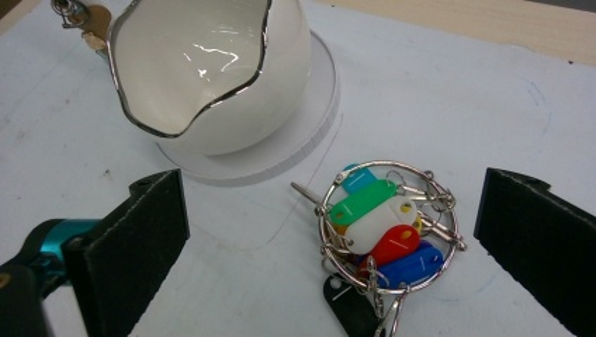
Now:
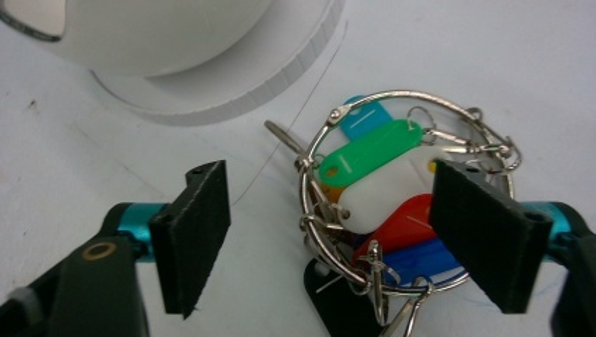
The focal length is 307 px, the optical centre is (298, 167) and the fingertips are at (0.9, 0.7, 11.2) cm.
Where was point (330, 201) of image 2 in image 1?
[339, 234]
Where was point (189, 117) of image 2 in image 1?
[235, 180]
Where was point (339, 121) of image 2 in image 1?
[342, 181]
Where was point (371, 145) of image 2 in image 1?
[364, 196]
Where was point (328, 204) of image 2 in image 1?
[338, 236]
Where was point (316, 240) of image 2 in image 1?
[332, 260]
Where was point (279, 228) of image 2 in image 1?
[303, 256]
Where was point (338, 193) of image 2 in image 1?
[344, 228]
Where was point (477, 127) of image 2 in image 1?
[432, 182]
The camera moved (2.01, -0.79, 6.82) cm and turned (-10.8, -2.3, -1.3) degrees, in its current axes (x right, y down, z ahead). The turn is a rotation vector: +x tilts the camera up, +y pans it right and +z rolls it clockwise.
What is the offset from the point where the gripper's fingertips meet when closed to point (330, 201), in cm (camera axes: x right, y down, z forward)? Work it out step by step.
Match in image 1: (339, 234)
Lens distortion: small
Without the rotation = (339, 234) rotated by (10.8, 2.3, 1.3) degrees = (350, 176)
Disparity in y = 176 − 201 = -25 px
Pixels from centre = 176 − 167 = 9 px
Depth = (focal length × move down − pixels from centre × move ahead) ÷ disparity = (307 × (-0.79) − 9 × 6.82) ÷ (-25) = (-242.53 − 61.38) ÷ (-25) = -303.91 ÷ (-25) = 12.2 cm
Right of the camera = (x − centre x) × depth ÷ focal length = (330 − 298) × 12.2 ÷ 307 = 1.3 cm
Down from the camera = (y − centre y) × depth ÷ focal length = (201 − 167) × 12.2 ÷ 307 = 1.4 cm
From the fingertips = (right, down, depth) − fingertips = (1.3, 1.4, 12.2) − (0.9, 0.7, 11.2) = (0.4, 0.7, 1.0) cm
Between the fingers? maybe
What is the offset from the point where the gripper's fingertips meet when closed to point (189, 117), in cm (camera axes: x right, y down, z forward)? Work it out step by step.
Match in image 1: (235, 180)
Lens distortion: small
Without the rotation = (235, 180) rotated by (10.8, 2.3, 1.3) degrees = (248, 121)
Disparity in x = 248 − 189 = 59 px
Pixels from centre = 248 − 298 = -50 px
Depth = (focal length × move right − pixels from centre × move ahead) ÷ disparity = (307 × 2.01 − (-50) × 6.82) ÷ 59 = (617.07 − (-341)) ÷ 59 = 958.07 ÷ 59 = 16.2 cm
Right of the camera = (x − centre x) × depth ÷ focal length = (189 − 298) × 16.2 ÷ 307 = -5.8 cm
Down from the camera = (y − centre y) × depth ÷ focal length = (117 − 167) × 16.2 ÷ 307 = -2.6 cm
From the fingertips = (right, down, depth) − fingertips = (-5.8, -2.6, 16.2) − (0.9, 0.7, 11.2) = (-6.7, -3.3, 5.0) cm
Between the fingers? no
